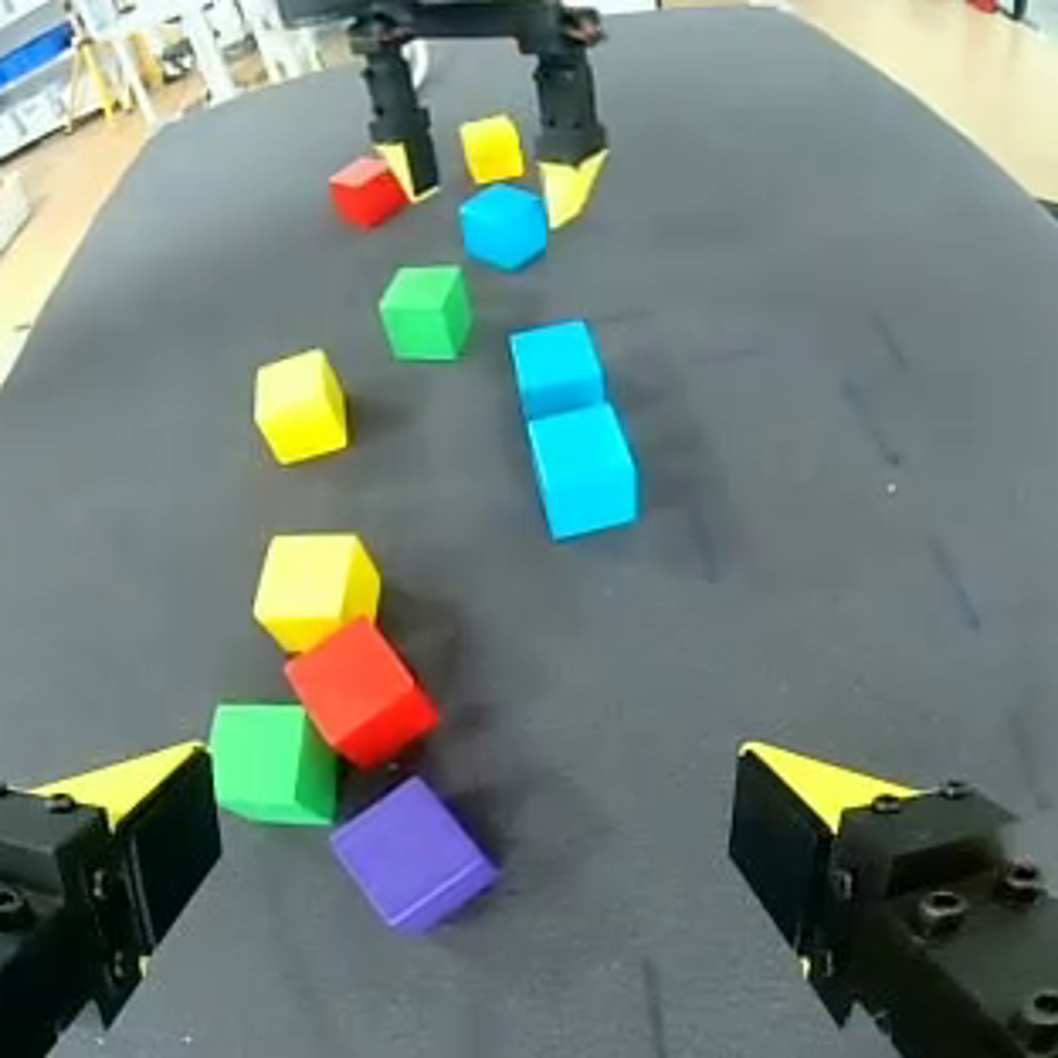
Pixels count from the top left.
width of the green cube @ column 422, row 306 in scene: 0.038 meters.
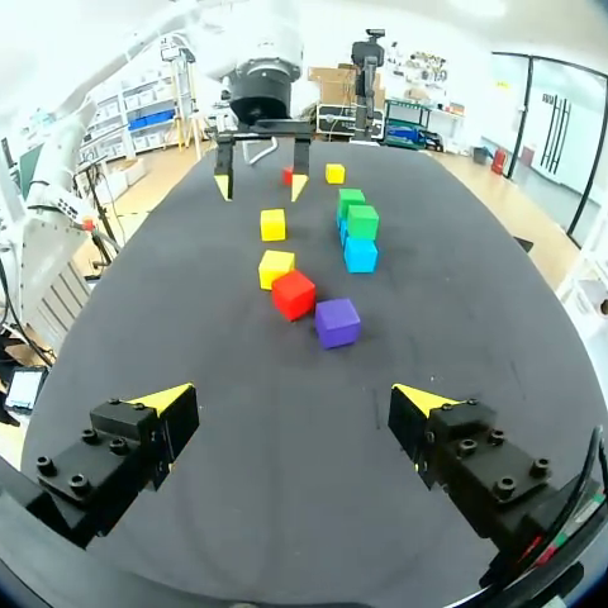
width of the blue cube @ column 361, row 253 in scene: 0.037 meters.
